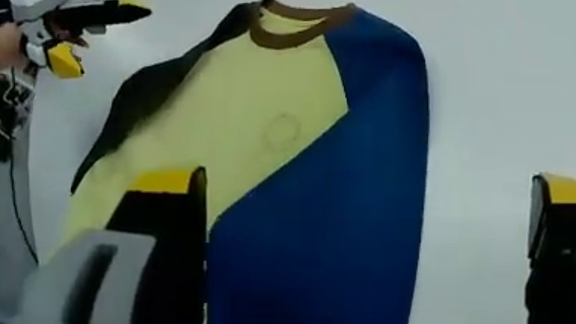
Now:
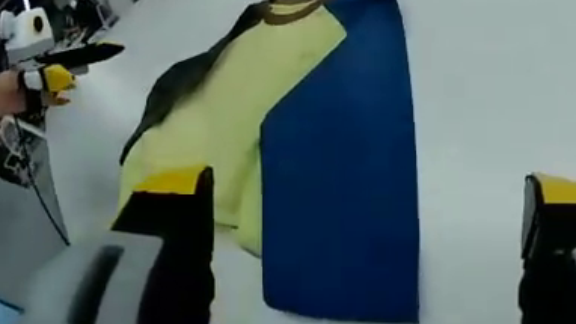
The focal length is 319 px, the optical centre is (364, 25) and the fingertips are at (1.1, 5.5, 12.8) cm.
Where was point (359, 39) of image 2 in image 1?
[365, 104]
